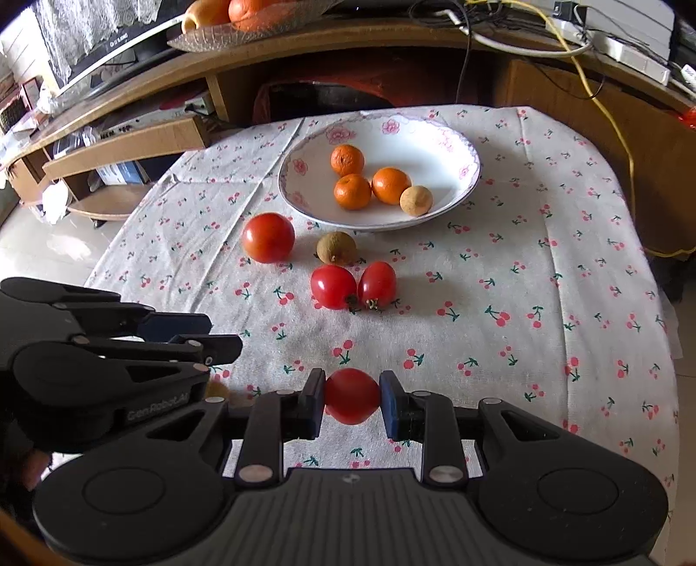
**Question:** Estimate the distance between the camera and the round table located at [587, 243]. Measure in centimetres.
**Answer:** 22.9 centimetres

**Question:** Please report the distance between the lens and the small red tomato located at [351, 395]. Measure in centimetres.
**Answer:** 13.1 centimetres

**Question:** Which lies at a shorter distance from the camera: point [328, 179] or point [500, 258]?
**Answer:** point [500, 258]

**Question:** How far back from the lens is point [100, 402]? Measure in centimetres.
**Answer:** 7.6 centimetres

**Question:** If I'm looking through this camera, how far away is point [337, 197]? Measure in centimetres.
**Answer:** 26.9 centimetres

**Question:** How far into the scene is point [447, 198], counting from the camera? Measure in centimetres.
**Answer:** 25.8 centimetres

